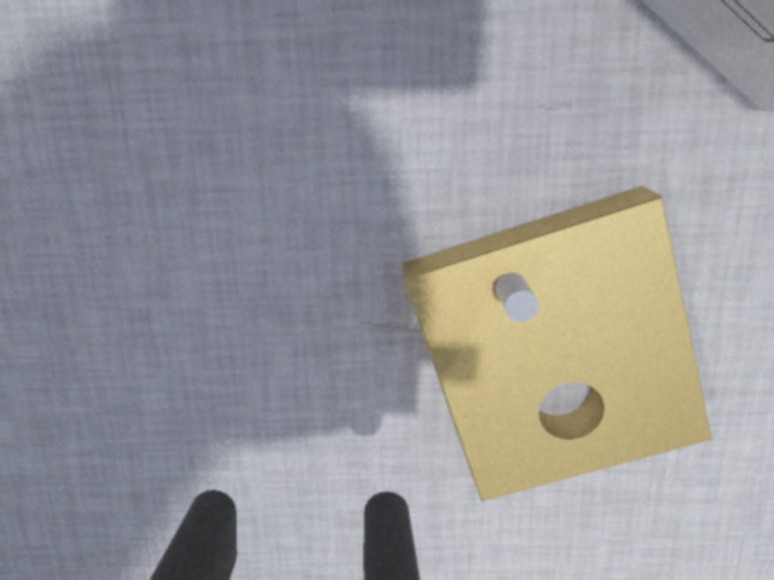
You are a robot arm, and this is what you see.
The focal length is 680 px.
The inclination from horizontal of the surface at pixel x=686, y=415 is 0°.
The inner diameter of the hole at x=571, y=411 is 1.5 cm.
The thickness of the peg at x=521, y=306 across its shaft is 0.7 cm.
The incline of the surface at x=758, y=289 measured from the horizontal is 0°.
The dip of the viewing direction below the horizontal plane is 71°.
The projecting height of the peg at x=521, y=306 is 1.2 cm.
